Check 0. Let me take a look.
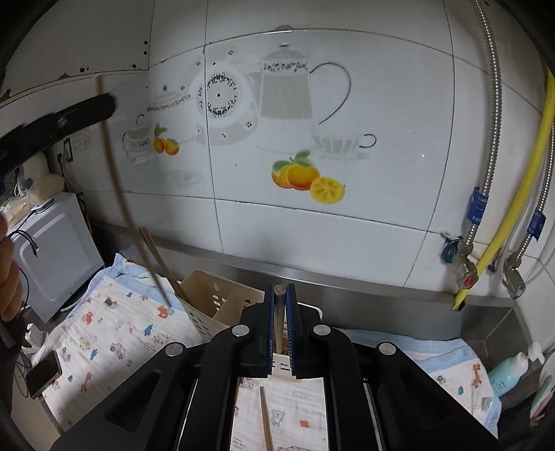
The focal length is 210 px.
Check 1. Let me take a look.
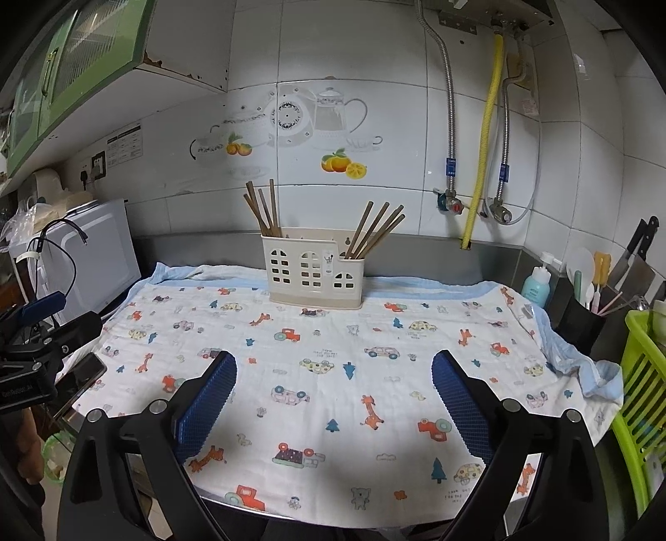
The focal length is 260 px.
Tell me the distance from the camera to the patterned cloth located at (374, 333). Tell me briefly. Looks like 443 millimetres.
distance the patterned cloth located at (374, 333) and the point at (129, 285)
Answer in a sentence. They're about 657 millimetres apart.
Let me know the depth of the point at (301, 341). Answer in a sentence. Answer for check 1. The camera is 425 millimetres from the point at (301, 341).
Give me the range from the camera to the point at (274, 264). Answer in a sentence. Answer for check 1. Its depth is about 491 millimetres.
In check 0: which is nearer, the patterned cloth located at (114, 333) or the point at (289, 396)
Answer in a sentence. It looks like the point at (289, 396) is nearer.
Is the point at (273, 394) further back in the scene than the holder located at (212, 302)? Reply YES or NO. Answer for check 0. NO
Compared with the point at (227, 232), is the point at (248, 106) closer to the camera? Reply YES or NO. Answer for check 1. YES
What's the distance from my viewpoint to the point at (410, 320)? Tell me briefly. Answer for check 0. 313 millimetres or so.
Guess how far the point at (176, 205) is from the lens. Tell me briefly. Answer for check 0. 375 millimetres.
